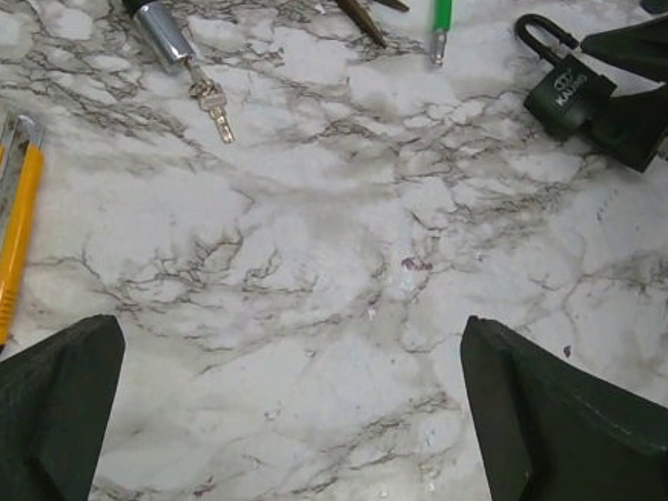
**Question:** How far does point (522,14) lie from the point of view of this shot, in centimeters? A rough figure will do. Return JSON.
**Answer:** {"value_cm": 52}

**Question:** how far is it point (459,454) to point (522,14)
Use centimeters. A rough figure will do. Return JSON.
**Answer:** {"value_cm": 37}

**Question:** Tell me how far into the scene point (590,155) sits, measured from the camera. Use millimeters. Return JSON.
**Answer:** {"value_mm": 523}

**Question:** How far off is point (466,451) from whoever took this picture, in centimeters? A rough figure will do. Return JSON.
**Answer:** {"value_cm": 42}

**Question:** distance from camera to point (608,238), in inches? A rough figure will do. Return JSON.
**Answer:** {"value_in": 20}

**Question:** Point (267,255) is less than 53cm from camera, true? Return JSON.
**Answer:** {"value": true}

